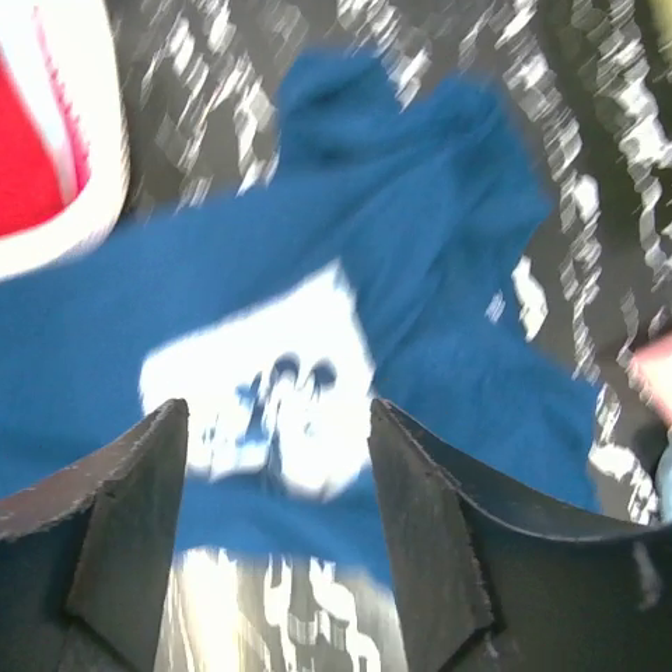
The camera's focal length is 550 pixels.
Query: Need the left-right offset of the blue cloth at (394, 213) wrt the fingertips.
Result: 8.0 centimetres to the right
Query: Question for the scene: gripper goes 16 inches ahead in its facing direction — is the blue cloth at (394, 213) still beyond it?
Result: Nope
